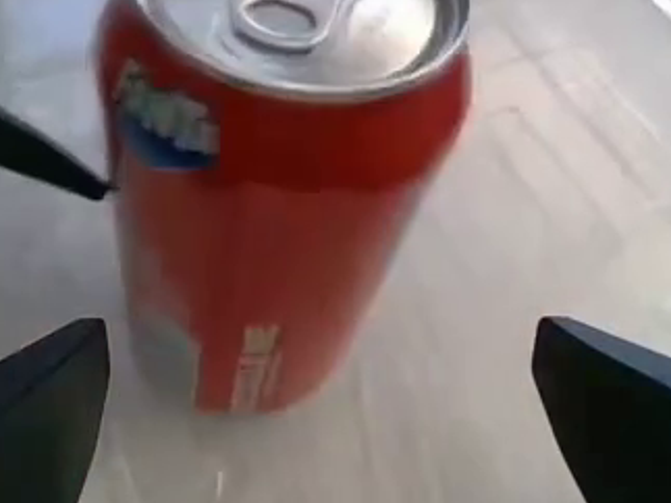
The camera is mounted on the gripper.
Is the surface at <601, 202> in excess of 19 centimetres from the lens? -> yes
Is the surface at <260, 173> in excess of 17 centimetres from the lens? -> no
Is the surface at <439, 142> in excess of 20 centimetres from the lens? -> no
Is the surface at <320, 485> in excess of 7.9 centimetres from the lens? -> yes
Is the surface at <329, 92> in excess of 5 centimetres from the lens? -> yes
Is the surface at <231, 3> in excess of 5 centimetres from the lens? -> yes
